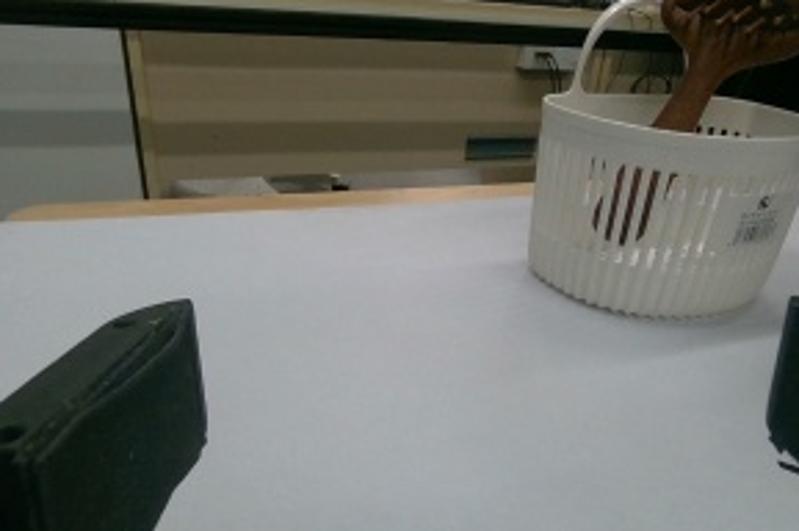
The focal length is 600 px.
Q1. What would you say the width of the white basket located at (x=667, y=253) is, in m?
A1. 0.133 m.

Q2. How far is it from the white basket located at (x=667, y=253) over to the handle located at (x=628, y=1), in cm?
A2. 15.4 cm.

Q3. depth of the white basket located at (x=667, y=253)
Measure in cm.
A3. 30.3 cm.

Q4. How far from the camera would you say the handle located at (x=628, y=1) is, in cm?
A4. 34.6 cm.

